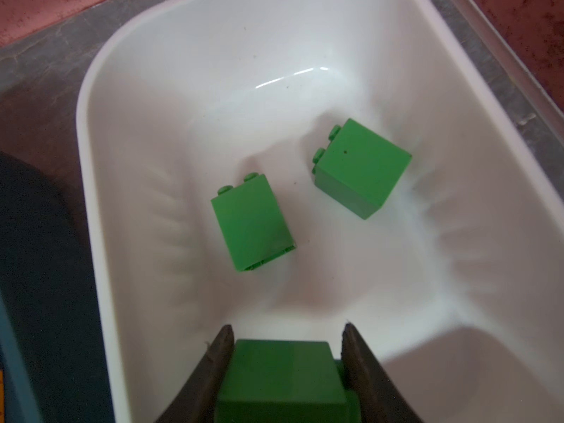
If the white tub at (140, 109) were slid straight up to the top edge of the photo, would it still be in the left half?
Yes
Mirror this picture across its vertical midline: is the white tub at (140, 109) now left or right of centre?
Right
